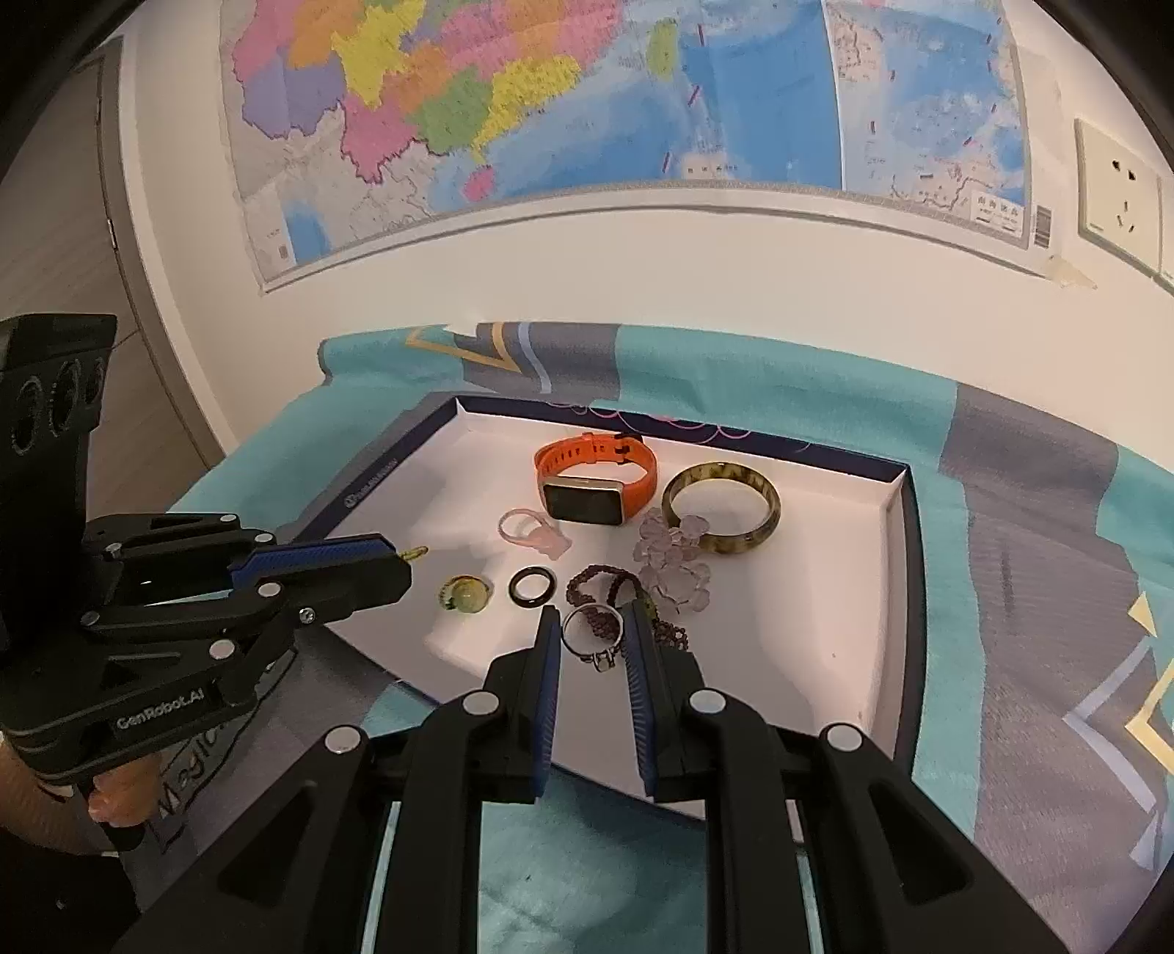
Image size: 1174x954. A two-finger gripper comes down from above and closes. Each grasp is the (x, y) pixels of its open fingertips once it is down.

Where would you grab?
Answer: [[456, 629], [470, 569]]

